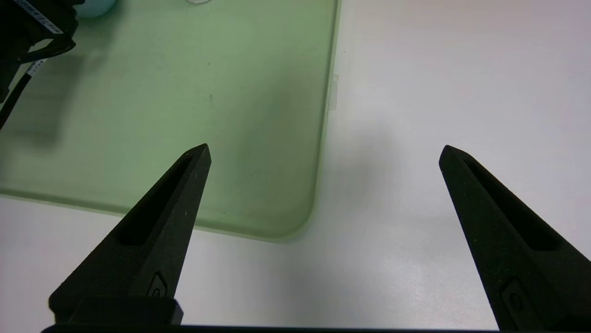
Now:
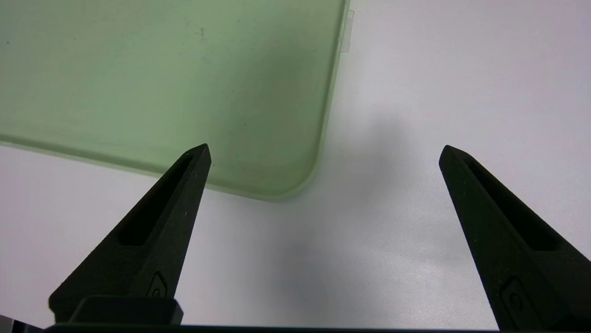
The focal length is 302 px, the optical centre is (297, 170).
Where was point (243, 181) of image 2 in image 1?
[251, 225]
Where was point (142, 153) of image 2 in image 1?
hidden
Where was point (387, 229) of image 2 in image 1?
[379, 262]
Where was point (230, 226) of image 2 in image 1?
[240, 266]
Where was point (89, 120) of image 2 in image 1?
[115, 177]
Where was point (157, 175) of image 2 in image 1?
hidden
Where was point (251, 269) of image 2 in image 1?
[261, 305]
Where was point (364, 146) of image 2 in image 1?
[354, 189]
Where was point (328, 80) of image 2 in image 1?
[320, 133]
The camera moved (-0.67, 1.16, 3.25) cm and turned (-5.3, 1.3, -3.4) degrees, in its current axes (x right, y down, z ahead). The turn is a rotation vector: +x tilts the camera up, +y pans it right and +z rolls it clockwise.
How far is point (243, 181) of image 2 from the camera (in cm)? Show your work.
Match in image 1: (251, 225)
Lens distortion: small
Corrected for the turn = (251, 225) rotated by (5.3, -1.3, 3.4) degrees = (242, 194)
Disparity in y = 194 - 181 = 13 px
Pixels from centre = 194 - 170 = 24 px
Depth = (focal length * move down - pixels from centre * move ahead) / disparity = (302 * 1.16 - 24 * 3.25) / 13 = (350.32 - 78) / 13 = 272.32 / 13 = 20.9 cm
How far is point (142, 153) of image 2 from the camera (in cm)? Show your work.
Match in image 1: hidden, so can't triangulate
Depth ≈ 23.2 cm
